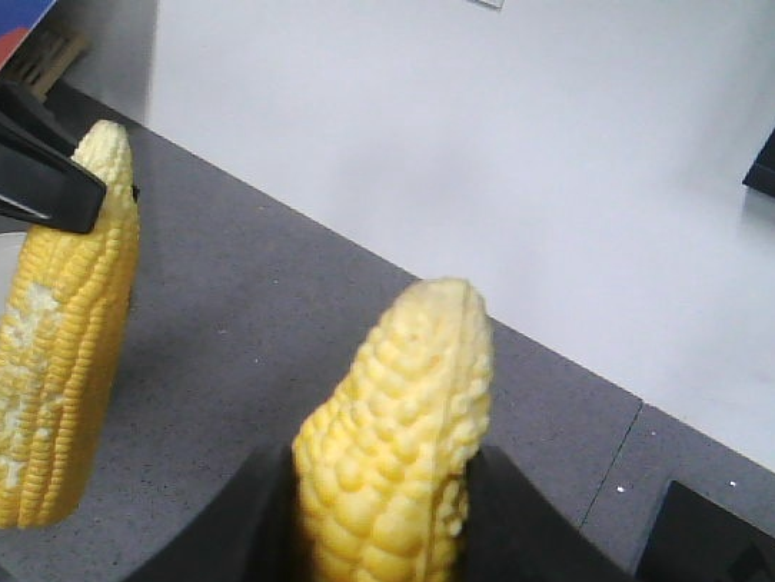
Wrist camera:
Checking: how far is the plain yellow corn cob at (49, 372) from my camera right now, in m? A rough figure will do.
0.29m from the camera.
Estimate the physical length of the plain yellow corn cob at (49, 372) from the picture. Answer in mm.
Maybe 177mm.
